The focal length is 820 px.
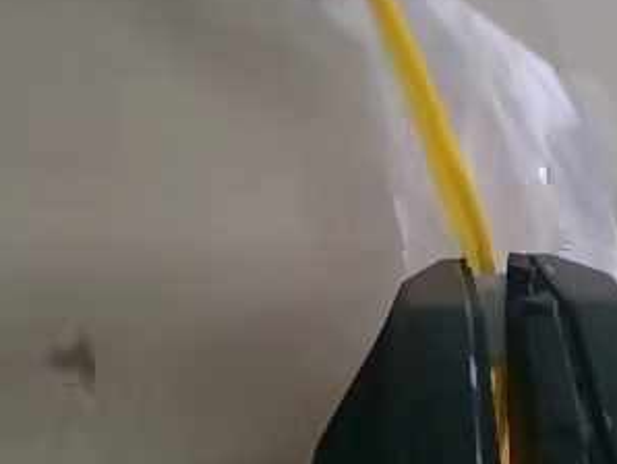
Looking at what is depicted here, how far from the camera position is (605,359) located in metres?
0.068

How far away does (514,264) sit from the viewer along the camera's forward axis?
0.290 ft

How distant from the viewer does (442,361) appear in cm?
7.0

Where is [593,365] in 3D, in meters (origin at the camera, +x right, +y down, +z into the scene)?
(0.024, 0.011, 0.067)

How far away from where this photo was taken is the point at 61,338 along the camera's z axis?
0.157 metres

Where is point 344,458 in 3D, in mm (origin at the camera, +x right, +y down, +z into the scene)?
(3, 18, 66)

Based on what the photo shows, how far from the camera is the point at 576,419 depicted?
66 millimetres

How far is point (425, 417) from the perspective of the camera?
6.5 cm

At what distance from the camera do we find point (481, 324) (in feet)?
0.253

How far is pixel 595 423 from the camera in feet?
0.211

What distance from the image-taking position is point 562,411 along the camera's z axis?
0.066 meters
